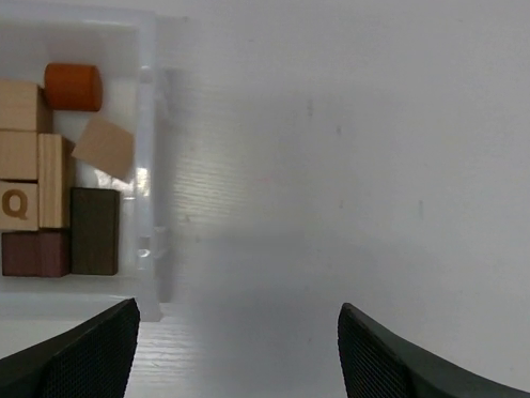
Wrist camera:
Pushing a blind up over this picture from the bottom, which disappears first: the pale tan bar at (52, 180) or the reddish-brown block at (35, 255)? The reddish-brown block.
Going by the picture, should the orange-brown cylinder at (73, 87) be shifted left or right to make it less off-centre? Right.
